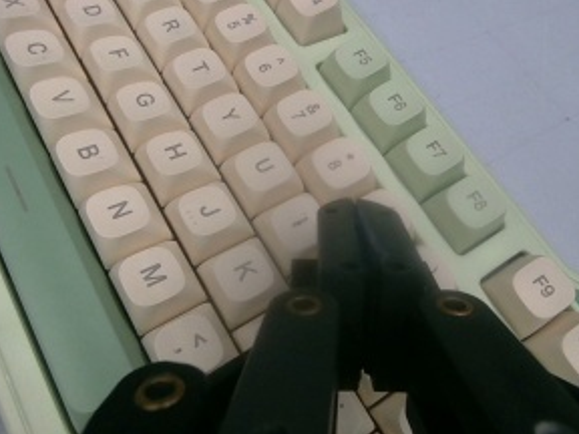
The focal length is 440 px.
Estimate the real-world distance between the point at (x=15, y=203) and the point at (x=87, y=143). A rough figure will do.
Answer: about 22 millimetres
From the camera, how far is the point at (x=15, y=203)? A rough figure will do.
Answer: about 107 millimetres
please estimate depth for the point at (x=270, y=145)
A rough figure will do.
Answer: about 122 millimetres
